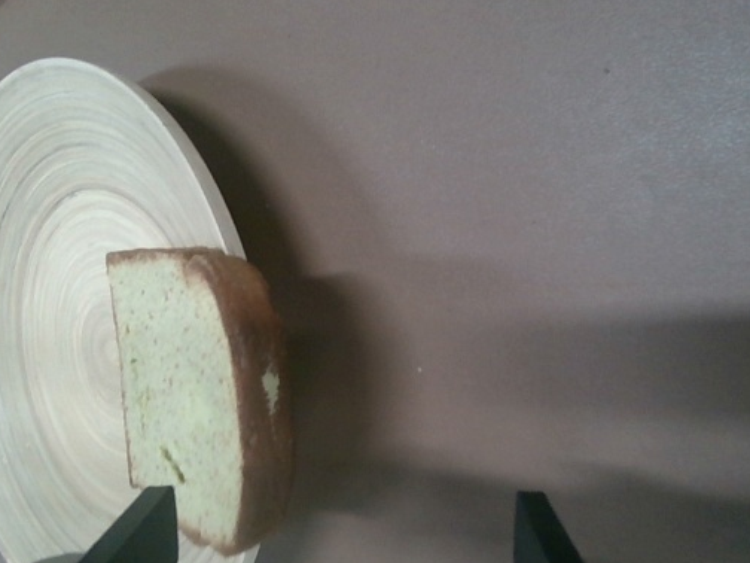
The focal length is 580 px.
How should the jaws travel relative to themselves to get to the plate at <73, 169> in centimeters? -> 15.6 cm to the left; 11.1 cm up; 15.6 cm forward
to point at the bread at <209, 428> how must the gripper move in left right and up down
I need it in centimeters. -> 5.0 cm to the left; 1.1 cm up
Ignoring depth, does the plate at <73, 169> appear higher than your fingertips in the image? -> yes
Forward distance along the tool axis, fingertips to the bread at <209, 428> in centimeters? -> 3.5 cm
